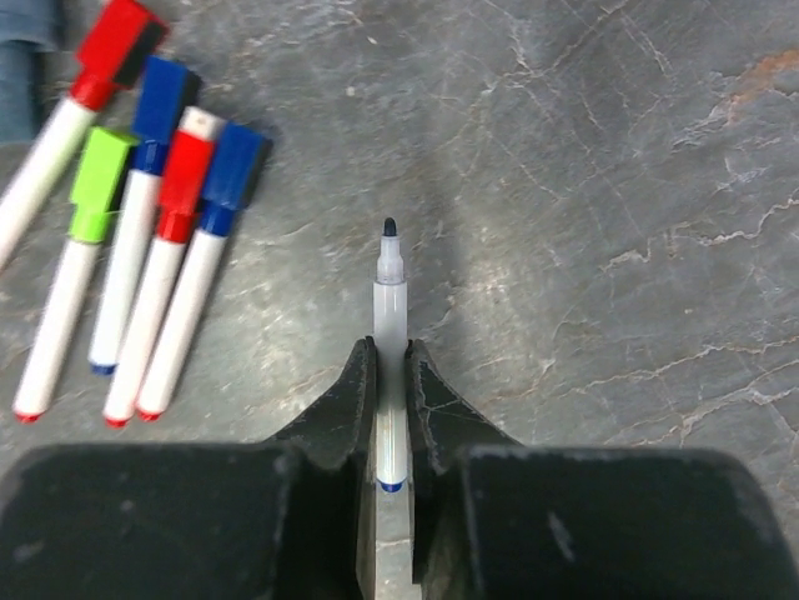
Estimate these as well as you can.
Projected onto the approach axis, the distance from the fingertips to the blue-capped pen located at <242, 150> comes to 4.3 centimetres.
Looking down the gripper's axis, the fingertips are behind the blue cloth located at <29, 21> by 6.3 centimetres.
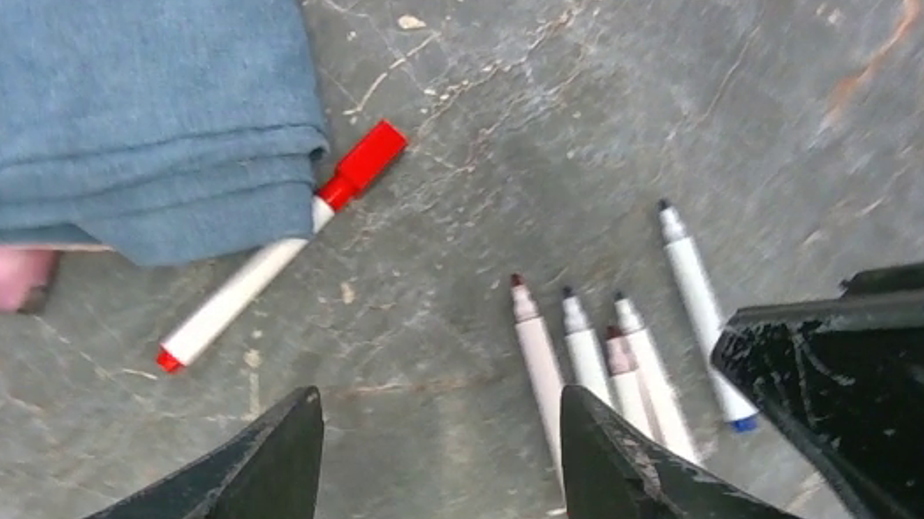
Projected onto the approach axis, the distance from the fingertips to the white pen barrel located at <586, 358> comes to 5.5 centimetres.
Looking down the gripper's axis, the fingertips are behind the red cap located at <382, 143> by 10.5 centimetres.
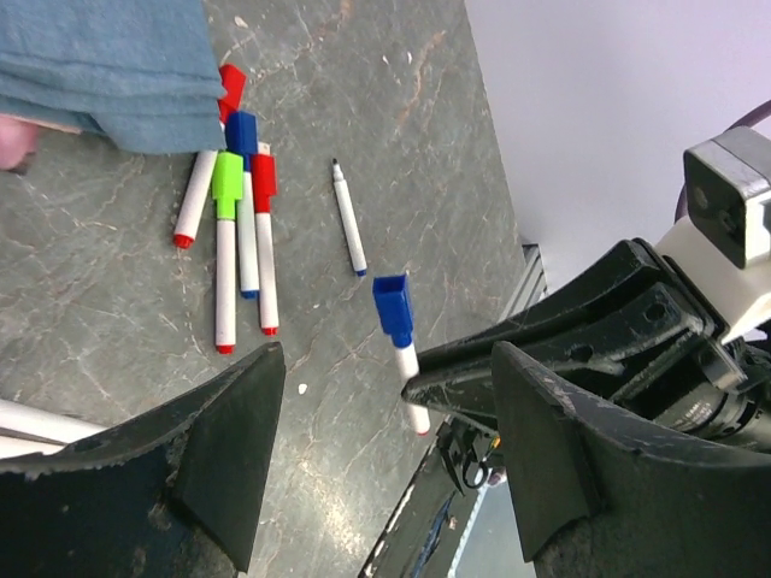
Projected onto the approach axis, the distance from the fingertips to the pen located at <341, 187> comes to 19.1 centimetres.
Looking down the gripper's axis, the fingertips are behind the blue cloth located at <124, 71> by 9.9 centimetres.
